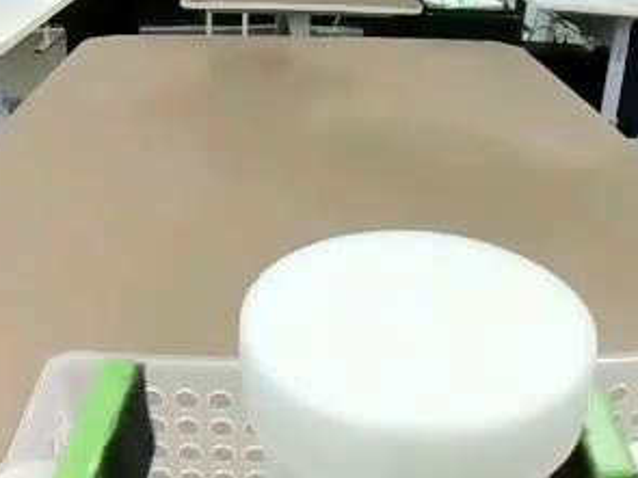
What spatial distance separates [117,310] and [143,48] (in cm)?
60.0

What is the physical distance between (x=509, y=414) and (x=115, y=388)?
7.3cm

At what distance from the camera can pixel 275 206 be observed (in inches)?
21.60

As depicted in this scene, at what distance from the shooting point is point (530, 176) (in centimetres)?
61.5

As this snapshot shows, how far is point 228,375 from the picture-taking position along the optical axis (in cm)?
25.7

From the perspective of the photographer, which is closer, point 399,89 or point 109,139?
point 109,139

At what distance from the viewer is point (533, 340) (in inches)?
4.07

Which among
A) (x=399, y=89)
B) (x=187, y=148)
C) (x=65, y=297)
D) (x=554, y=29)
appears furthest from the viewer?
(x=554, y=29)

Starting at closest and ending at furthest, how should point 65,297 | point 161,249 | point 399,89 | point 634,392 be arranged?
point 634,392 < point 65,297 < point 161,249 < point 399,89

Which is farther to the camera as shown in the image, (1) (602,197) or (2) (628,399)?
(1) (602,197)

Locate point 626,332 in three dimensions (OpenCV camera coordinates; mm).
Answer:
(172, 55, 416)

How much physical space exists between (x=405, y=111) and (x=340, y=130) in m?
0.09

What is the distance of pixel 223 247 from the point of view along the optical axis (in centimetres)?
48.9

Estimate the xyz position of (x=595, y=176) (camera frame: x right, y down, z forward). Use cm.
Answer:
(22.9, -4.9, 62.1)

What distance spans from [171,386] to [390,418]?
7.04 inches

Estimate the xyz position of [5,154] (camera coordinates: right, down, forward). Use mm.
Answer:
(-263, -67, 617)

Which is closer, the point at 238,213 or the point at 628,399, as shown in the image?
the point at 628,399

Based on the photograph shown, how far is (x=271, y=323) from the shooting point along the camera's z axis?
10.9cm

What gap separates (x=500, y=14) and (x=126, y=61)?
1.32 metres

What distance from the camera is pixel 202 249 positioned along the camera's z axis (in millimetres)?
489

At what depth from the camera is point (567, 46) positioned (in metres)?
2.65

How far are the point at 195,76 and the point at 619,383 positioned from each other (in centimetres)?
65.8

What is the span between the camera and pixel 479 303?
0.11m
